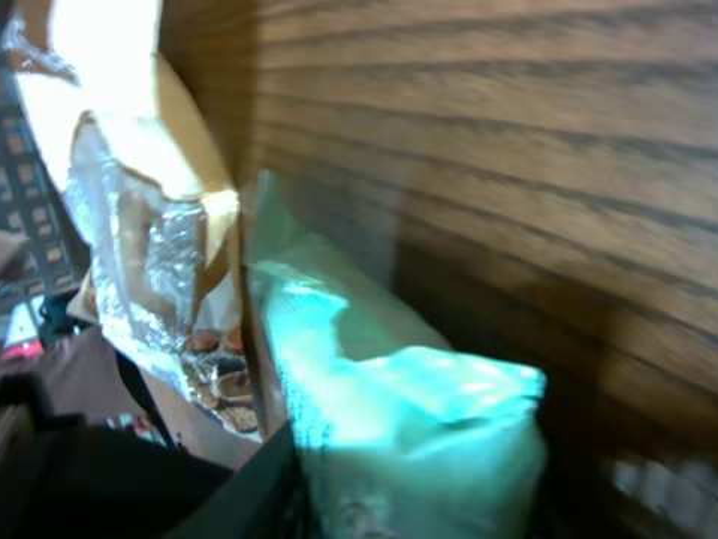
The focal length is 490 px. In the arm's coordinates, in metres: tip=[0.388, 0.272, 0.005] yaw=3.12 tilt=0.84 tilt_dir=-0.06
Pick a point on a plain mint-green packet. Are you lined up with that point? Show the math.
Plain mint-green packet: pixel (419, 443)
Going straight down, the gripper lands at: (419, 445)
Offset right in the image ≈ 0.015 m
Offset up in the image ≈ 0.018 m
Image right, in the arm's axes = (cos(yaw), sin(yaw)) = (cos(3.12), sin(3.12)) = (-1.000, 0.022)
Image up, in the arm's axes = (-sin(yaw), cos(yaw)) = (-0.022, -1.000)
Move = offset right · image right + offset up · image up = 0.015 · (-1.000, 0.022) + 0.018 · (-0.022, -1.000) = (-0.015, -0.018) m
New position = tip + move = (0.388, 0.272) + (-0.015, -0.018) = (0.373, 0.254) m
Length of the move = √((-0.015)² + (-0.018)²) = 0.023 m
Lined up (within 0.02 m)? 0.023 ≥ 0.02, so no
